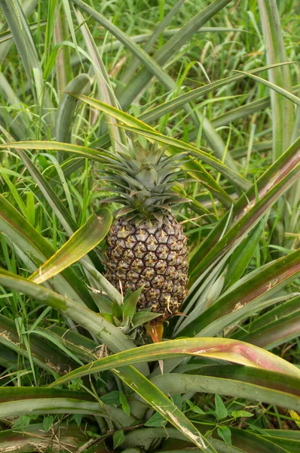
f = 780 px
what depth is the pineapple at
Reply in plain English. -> From where the picture was taken, the pineapple is about 1170mm away.
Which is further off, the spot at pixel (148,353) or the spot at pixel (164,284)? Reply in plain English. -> For the spot at pixel (148,353) versus the spot at pixel (164,284), the deeper object is the spot at pixel (164,284).
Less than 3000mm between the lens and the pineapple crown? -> Yes
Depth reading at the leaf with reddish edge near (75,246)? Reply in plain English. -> From the viewpoint of this photo, the leaf with reddish edge near (75,246) is 1063mm away.
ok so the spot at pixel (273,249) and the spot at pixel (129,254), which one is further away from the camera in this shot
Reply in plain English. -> Out of the spot at pixel (273,249) and the spot at pixel (129,254), the one further from the camera is the spot at pixel (273,249).
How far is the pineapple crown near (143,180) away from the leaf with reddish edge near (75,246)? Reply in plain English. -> Measured in 3D, the distance from the pineapple crown near (143,180) to the leaf with reddish edge near (75,246) is 166mm.
